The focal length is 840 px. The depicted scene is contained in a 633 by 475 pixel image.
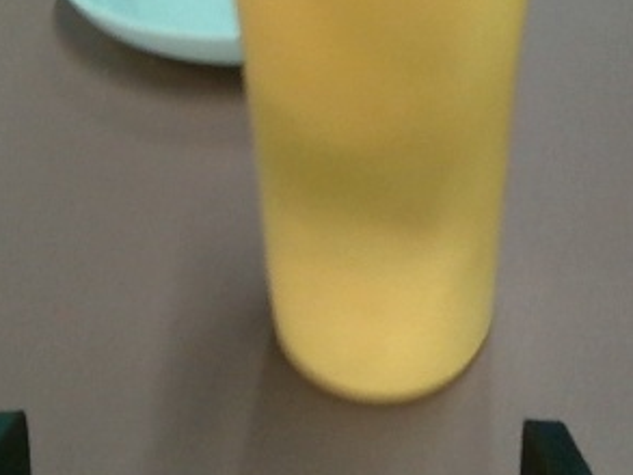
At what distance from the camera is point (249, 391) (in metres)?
0.24

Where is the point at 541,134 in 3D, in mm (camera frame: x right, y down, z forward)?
(83, -38, 305)

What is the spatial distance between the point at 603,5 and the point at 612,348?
7.56 inches

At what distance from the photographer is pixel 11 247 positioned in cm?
28.3

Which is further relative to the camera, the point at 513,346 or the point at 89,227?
the point at 89,227

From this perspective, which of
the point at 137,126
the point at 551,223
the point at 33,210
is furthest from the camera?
the point at 137,126

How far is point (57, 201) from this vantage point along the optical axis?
0.973ft

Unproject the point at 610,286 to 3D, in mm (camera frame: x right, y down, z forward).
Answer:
(89, 14, 254)

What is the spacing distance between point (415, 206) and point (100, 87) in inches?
8.08

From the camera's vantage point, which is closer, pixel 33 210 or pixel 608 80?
pixel 33 210

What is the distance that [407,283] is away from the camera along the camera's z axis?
0.20 meters

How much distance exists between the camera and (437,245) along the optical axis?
191 mm

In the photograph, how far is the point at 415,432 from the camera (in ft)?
0.74

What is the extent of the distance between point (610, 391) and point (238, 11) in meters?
0.14

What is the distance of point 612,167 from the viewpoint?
0.954 feet

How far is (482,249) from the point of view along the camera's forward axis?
204 mm

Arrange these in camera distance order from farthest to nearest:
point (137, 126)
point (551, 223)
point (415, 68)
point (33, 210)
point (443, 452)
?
1. point (137, 126)
2. point (33, 210)
3. point (551, 223)
4. point (443, 452)
5. point (415, 68)

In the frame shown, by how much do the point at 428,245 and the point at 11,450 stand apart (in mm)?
94

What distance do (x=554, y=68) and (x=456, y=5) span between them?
0.20 m

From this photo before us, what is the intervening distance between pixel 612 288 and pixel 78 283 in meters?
0.17

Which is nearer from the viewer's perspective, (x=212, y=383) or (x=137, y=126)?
(x=212, y=383)

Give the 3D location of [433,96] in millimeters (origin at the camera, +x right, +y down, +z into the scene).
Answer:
(22, -27, 158)

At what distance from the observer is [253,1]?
15.1 cm
